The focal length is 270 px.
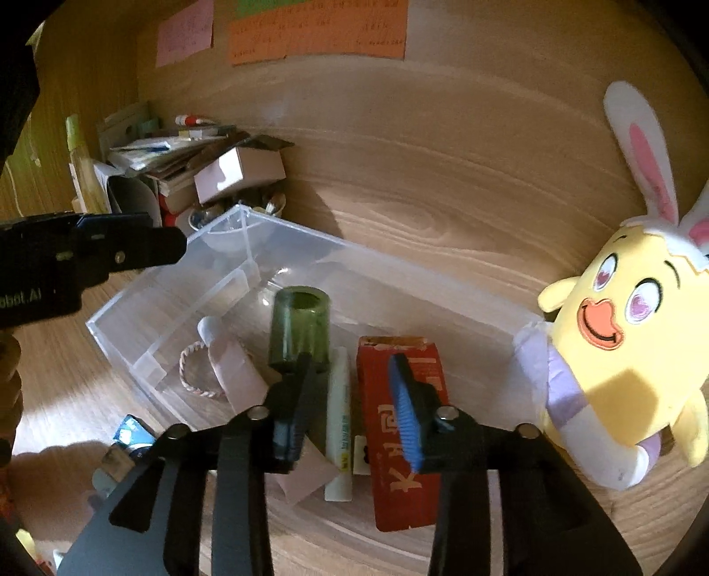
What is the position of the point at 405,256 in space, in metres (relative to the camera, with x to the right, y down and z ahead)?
(0.059, -0.040, 0.285)

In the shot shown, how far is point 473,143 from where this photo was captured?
0.18 metres

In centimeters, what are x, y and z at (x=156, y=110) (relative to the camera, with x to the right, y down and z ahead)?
(-32.3, -30.8, 29.1)

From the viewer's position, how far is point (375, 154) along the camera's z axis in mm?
230

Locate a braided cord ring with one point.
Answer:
[188,384]

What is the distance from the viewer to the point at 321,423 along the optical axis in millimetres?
163

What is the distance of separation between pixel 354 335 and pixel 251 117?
267mm

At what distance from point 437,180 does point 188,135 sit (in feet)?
0.92

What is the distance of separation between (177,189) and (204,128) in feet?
0.26

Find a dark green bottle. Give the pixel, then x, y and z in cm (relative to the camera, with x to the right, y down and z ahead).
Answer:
(301, 328), at (-3.0, 2.1, 17.1)

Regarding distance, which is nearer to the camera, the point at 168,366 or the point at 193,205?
the point at 168,366

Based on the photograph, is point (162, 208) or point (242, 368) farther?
point (162, 208)

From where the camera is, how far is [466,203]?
22.1 centimetres

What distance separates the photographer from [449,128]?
185 millimetres

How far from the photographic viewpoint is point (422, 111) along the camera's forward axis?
18.6cm

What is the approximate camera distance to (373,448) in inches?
5.40

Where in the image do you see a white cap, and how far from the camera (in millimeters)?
(209, 329), 183 millimeters

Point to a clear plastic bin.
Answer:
(146, 310)

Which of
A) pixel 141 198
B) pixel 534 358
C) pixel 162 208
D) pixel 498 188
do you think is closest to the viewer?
pixel 534 358

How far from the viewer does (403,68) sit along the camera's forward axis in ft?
0.54

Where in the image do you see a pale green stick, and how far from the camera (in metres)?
[339, 421], 0.156 metres

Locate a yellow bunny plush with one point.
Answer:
(621, 346)

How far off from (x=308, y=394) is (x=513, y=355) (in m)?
0.17
